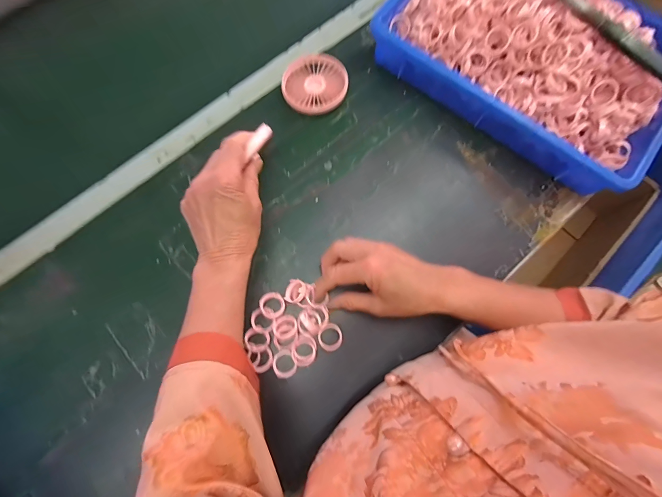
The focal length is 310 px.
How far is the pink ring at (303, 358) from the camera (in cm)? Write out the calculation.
Edges: (303, 334), (303, 367)
True size ≈ 3.7 cm
Size in the image = 367 - 334 = 33 px
Depth = focal length × true size / size in the image = 310 × 3.7 / 33 = 34.8 cm
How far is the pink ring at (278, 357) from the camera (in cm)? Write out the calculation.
Edges: (284, 348), (284, 378)
True size ≈ 3.4 cm
Size in the image = 378 - 348 = 30 px
Depth = focal length × true size / size in the image = 310 × 3.4 / 30 = 35.1 cm
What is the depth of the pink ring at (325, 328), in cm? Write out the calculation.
Edges: (329, 322), (329, 351)
True size ≈ 3.4 cm
Size in the image = 351 - 322 = 29 px
Depth = focal length × true size / size in the image = 310 × 3.4 / 29 = 36.3 cm
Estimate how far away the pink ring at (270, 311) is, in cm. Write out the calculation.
Edges: (272, 292), (272, 319)
True size ≈ 3.1 cm
Size in the image = 319 - 292 = 27 px
Depth = focal length × true size / size in the image = 310 × 3.1 / 27 = 35.6 cm
